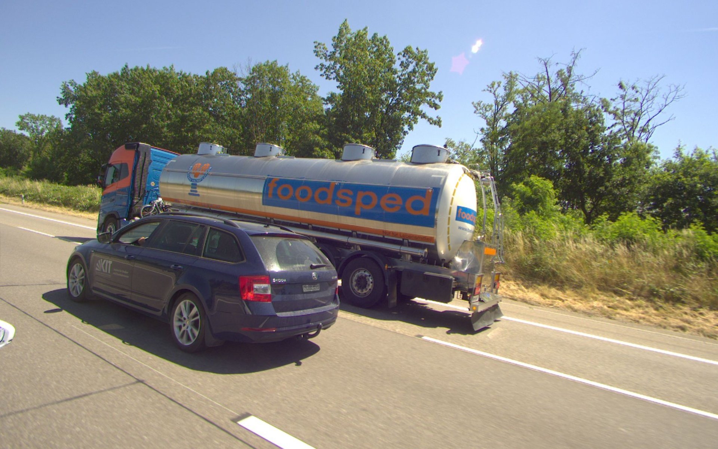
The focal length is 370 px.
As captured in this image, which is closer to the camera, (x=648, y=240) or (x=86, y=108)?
(x=648, y=240)

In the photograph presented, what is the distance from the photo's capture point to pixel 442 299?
22.8 feet

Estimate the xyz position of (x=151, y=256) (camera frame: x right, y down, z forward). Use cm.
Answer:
(-251, 25, 443)

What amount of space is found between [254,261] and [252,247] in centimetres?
16

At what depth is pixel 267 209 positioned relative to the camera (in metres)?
9.72

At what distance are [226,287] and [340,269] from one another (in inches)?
48.6

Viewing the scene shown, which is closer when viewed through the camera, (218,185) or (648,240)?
(218,185)

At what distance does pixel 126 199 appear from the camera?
42.5 ft

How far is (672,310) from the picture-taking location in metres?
11.3

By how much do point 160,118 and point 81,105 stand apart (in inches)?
756

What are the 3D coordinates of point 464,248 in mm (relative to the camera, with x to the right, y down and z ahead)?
(2009, 262, 7144)

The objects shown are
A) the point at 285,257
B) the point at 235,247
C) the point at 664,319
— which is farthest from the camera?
the point at 664,319

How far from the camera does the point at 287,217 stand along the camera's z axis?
372 inches

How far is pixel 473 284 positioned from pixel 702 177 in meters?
21.7

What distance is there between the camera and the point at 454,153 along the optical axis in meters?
7.78

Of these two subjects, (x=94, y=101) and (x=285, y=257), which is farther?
(x=94, y=101)

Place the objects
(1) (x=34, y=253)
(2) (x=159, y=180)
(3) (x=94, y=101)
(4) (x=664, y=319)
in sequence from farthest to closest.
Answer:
(3) (x=94, y=101) → (2) (x=159, y=180) → (4) (x=664, y=319) → (1) (x=34, y=253)

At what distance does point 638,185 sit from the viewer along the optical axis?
23.1m

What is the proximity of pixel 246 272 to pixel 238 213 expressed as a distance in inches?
285

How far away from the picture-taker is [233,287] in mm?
3654

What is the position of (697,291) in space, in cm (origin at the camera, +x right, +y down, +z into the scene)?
(1066, 173, 1168)

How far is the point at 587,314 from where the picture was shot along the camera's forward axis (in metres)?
11.4

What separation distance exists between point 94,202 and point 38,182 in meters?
25.2
